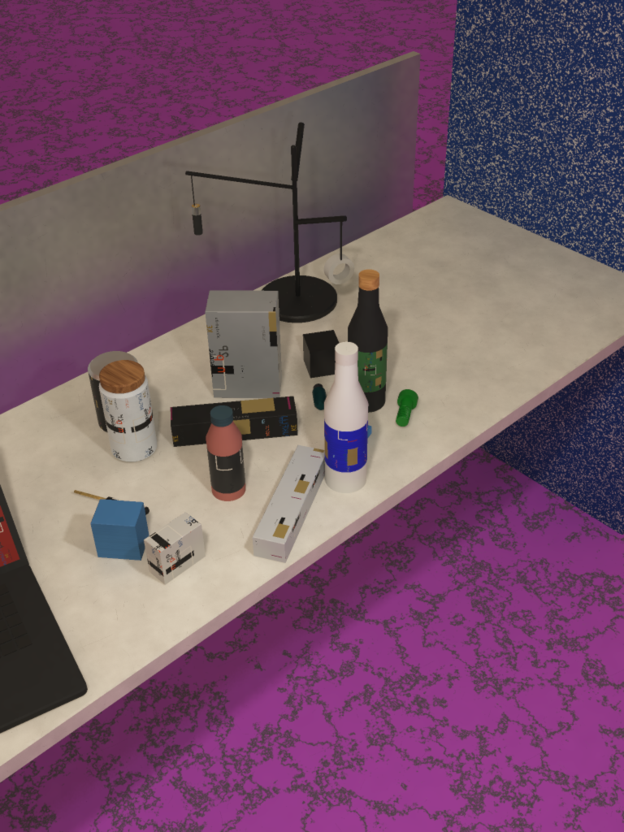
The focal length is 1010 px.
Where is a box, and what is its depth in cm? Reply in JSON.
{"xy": [175, 548], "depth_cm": 128.2}
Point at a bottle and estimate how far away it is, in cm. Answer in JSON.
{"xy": [370, 340], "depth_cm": 147.9}
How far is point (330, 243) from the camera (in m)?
2.108
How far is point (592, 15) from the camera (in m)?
1.681
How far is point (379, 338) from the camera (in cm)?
148.2
